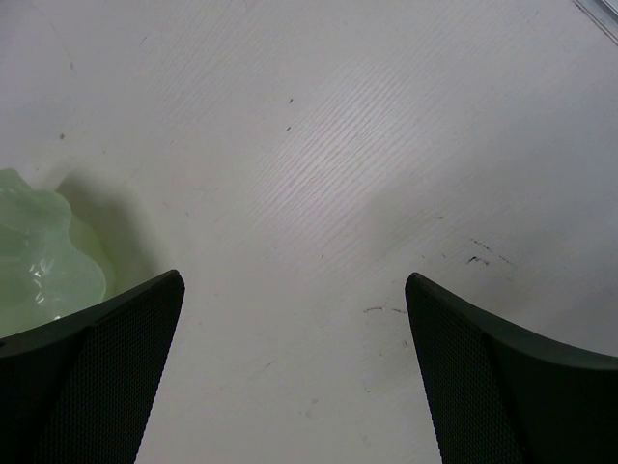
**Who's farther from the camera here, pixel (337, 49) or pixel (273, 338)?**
pixel (273, 338)

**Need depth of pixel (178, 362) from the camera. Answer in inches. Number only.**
14.7

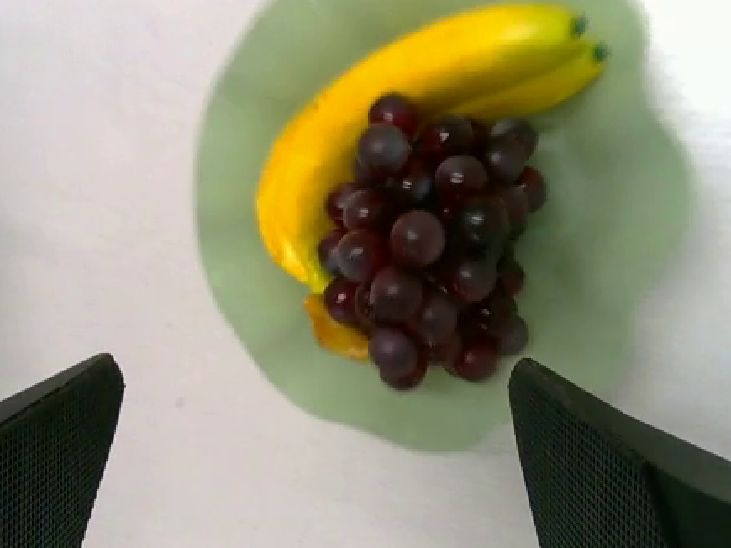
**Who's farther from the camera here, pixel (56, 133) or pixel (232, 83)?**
pixel (56, 133)

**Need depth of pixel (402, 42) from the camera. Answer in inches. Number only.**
10.9

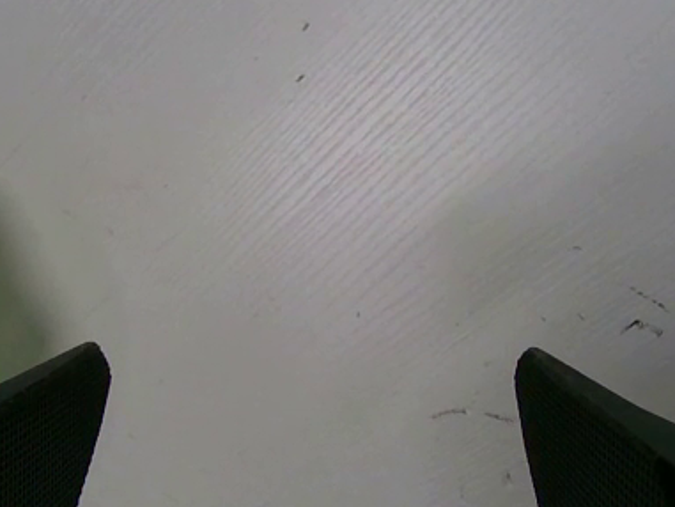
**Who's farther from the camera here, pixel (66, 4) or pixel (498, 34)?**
pixel (66, 4)

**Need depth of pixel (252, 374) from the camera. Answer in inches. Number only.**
12.7

